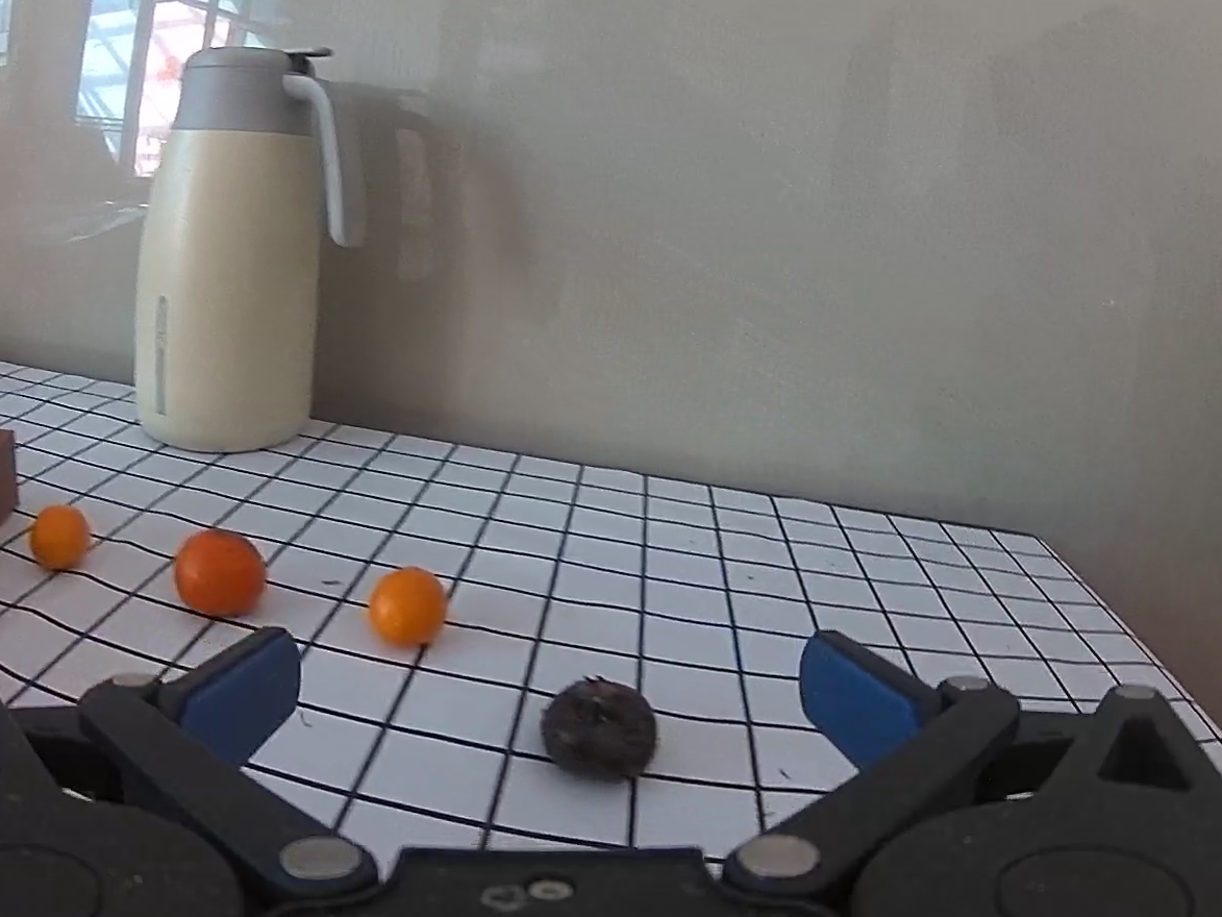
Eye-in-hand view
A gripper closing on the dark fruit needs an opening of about 4 cm.
